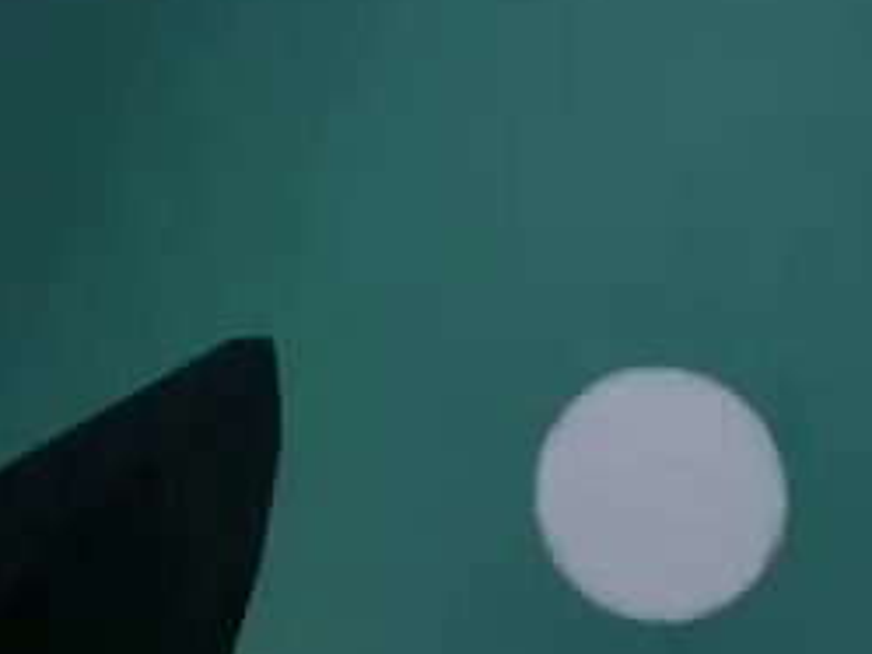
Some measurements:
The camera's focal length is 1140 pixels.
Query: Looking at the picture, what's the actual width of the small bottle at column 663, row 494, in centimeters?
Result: I'd say 3 centimeters.
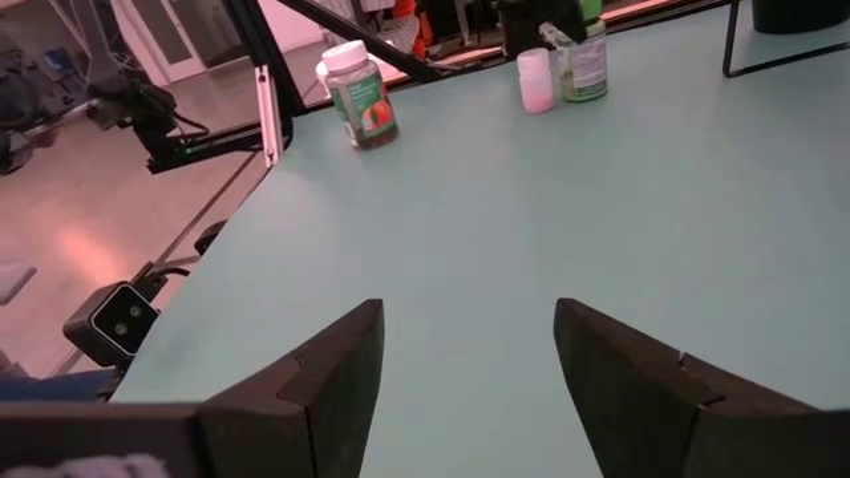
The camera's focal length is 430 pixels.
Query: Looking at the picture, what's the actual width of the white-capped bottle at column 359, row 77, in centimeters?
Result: I'd say 6 centimeters.
